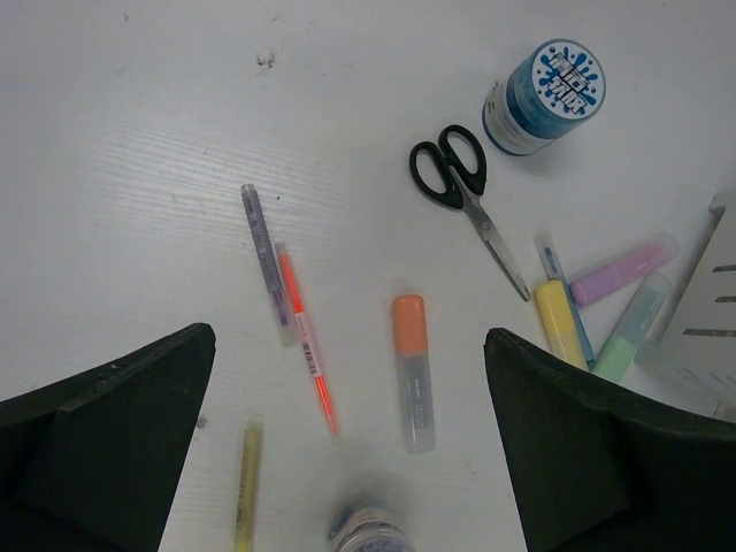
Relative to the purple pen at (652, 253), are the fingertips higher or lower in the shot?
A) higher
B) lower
B
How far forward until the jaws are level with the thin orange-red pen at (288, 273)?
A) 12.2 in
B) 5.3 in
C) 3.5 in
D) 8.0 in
B
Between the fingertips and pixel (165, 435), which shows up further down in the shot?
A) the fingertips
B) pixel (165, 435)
B
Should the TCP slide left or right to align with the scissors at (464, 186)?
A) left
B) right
B
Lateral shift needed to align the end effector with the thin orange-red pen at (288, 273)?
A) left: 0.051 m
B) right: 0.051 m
A
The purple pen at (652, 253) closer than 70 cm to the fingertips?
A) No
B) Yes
B
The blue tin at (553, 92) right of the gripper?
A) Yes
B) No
A
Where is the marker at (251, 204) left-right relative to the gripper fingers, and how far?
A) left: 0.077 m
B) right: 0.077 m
A
